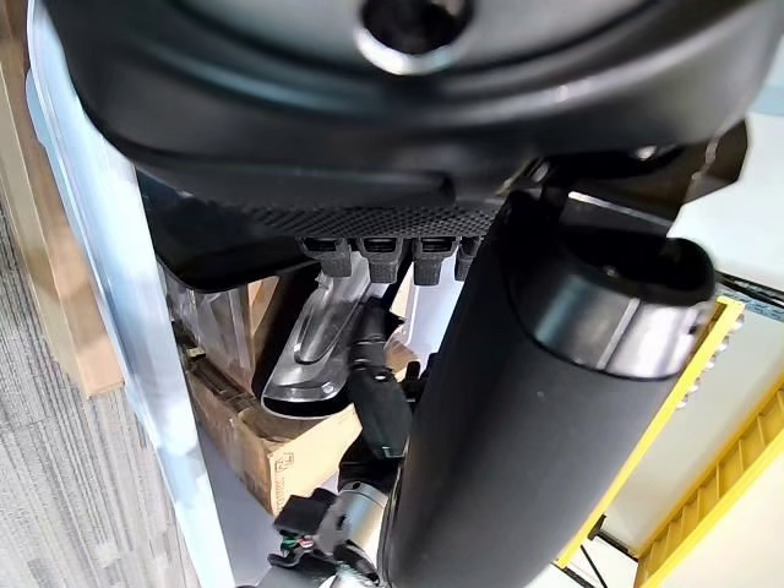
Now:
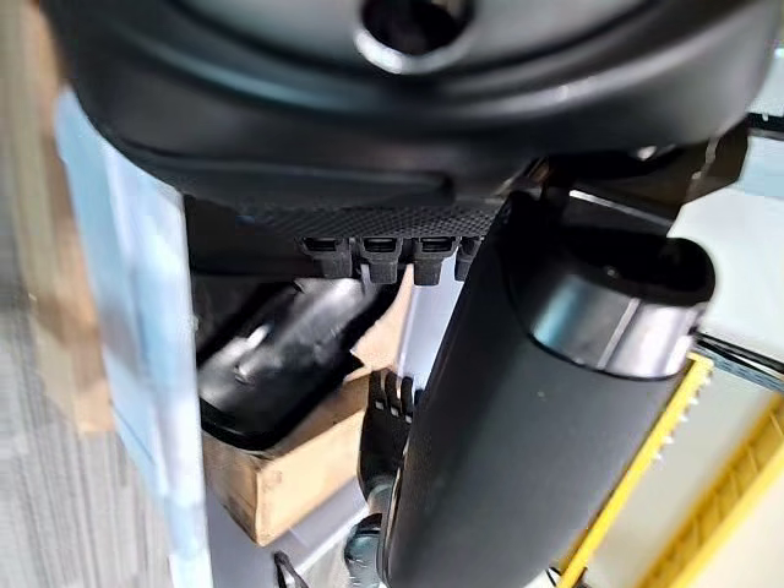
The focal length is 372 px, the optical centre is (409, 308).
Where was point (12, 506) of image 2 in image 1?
[34, 470]
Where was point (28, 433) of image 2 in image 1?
[41, 397]
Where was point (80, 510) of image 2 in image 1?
[103, 471]
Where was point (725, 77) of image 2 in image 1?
on the gripper
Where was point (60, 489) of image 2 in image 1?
[81, 451]
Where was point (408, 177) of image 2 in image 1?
on the gripper
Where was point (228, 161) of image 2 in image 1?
on the gripper
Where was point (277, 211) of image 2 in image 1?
on the gripper
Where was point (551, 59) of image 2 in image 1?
on the gripper
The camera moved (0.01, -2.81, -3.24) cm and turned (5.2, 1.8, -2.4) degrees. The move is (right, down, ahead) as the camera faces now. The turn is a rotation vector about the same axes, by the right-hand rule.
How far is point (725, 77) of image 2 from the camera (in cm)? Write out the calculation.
Same point in image 1: it moves with the camera, so can't triangulate
Estimated depth ≈ 3.8 cm
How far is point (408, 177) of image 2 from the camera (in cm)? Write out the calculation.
Same point in image 1: it moves with the camera, so can't triangulate
Estimated depth ≈ 5.2 cm
